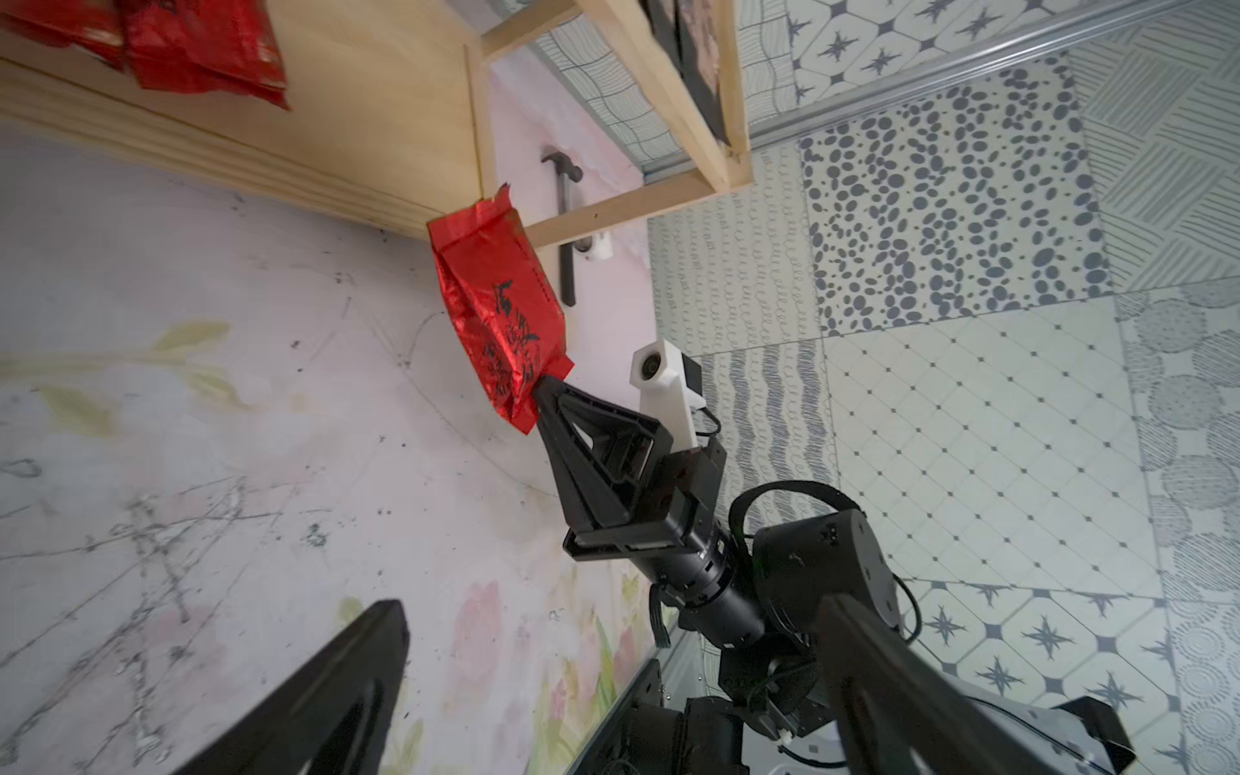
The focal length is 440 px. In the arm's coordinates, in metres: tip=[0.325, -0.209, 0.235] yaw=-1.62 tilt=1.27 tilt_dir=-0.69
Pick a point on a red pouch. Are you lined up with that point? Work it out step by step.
Red pouch: pixel (501, 302)
Spot straight below the gripper: (174, 600)
Error right in the picture ≈ 0.028 m
Error up in the picture ≈ 0.114 m
Picture right, in the arm's axes = (cos(yaw), sin(yaw)) = (cos(-1.62), sin(-1.62)) = (-0.049, -0.999)
Picture up, in the arm's axes = (-sin(yaw), cos(yaw)) = (0.999, -0.049)
Move = error right × picture right + error up × picture up = 0.028 × (-0.049, -0.999) + 0.114 × (0.999, -0.049) = (0.113, -0.034) m
Goal = tip + move = (0.325, -0.209) + (0.113, -0.034) = (0.438, -0.243) m
Distance to move = √(0.113² + (-0.034)²) = 0.118 m
Lined up (within 0.02 m)? 0.118 ≥ 0.02, so no
